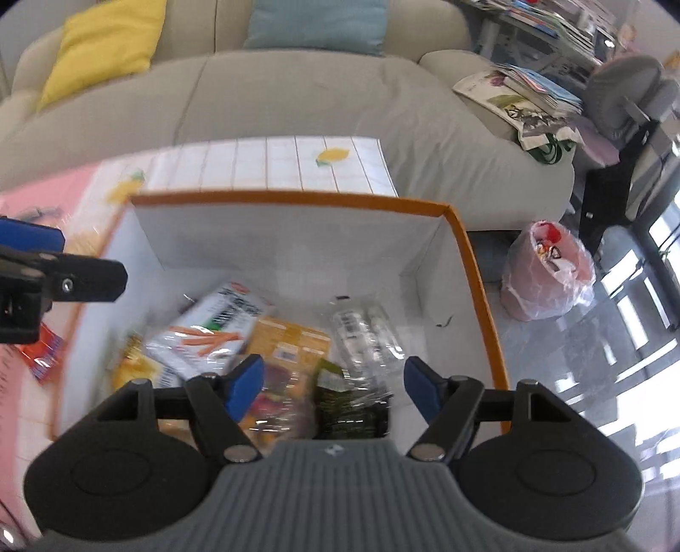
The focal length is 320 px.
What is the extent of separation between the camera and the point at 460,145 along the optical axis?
2.012 ft

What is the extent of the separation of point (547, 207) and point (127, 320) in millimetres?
955

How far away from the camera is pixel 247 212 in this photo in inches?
10.31

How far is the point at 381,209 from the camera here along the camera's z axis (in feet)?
0.878

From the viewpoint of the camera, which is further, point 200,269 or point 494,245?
point 494,245

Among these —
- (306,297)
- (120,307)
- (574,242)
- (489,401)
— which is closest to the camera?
(489,401)

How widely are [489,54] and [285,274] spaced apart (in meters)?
1.369

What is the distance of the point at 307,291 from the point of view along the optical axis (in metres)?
0.331

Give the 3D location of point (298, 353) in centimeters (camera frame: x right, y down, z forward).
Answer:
(-3.2, 5.6, 26.0)

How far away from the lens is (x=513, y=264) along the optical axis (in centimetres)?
74.9

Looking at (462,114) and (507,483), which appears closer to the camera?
(507,483)

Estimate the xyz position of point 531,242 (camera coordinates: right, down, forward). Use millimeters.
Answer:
(483, -109, 675)

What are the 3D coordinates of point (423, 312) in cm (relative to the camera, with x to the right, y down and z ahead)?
(9.0, 2.7, 32.0)

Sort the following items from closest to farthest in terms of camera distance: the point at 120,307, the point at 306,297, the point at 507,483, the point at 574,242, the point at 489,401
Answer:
the point at 507,483
the point at 489,401
the point at 120,307
the point at 306,297
the point at 574,242

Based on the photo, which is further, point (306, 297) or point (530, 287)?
point (530, 287)

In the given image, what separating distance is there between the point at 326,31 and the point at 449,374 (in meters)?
1.004

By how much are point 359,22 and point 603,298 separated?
1387 millimetres

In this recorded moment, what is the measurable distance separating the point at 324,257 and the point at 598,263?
1.395 metres

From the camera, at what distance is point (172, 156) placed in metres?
0.448

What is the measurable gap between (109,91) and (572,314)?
63.83 inches

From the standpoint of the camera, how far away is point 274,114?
1.766ft

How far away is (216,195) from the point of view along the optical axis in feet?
0.803

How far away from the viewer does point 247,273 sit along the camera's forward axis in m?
0.334
